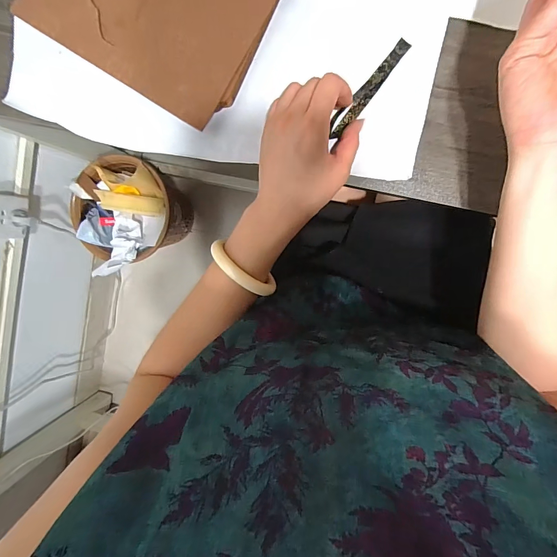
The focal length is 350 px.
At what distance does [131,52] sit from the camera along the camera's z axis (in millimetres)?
354

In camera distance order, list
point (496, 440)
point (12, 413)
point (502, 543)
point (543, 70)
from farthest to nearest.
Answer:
point (12, 413)
point (543, 70)
point (496, 440)
point (502, 543)

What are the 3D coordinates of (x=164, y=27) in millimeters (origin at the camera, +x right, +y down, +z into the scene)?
(-115, -253, 349)

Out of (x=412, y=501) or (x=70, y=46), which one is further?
(x=70, y=46)

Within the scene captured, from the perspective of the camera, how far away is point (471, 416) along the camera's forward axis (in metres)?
0.222

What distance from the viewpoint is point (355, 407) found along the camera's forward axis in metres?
0.235

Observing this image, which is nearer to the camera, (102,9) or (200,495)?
(200,495)

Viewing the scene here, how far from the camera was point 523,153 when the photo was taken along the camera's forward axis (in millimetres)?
253

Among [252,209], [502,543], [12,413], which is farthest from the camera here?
[12,413]

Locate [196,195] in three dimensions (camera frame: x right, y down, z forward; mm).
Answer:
(-256, -262, 1084)

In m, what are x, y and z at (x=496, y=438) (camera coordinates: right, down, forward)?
(0.132, 0.097, 0.209)

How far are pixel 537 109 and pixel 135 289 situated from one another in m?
1.179

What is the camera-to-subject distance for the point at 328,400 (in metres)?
0.238

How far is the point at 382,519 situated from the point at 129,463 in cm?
14.3

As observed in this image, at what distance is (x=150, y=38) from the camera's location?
35.2cm

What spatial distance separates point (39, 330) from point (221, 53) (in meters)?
0.851

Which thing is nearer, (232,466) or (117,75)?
(232,466)

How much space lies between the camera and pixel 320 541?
165 millimetres

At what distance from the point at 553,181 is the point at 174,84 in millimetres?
346

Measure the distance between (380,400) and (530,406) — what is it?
9.5cm

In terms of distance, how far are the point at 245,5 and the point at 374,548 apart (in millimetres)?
435

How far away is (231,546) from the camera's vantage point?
0.164 metres

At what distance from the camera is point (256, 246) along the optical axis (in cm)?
32.8
